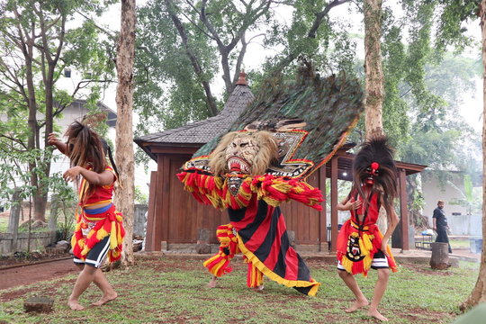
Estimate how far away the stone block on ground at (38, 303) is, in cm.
387.1
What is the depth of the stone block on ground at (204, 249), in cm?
914.8
